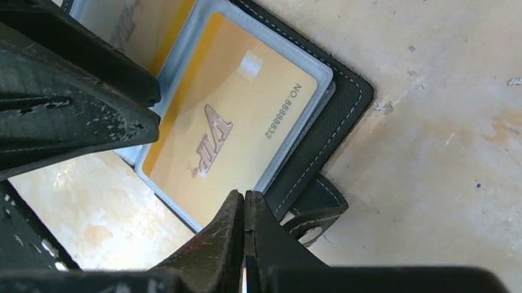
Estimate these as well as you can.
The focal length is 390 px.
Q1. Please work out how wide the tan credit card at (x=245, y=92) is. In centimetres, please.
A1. My estimate is 5.4 cm.

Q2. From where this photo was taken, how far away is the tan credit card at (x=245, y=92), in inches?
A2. I'd estimate 6.4 in.

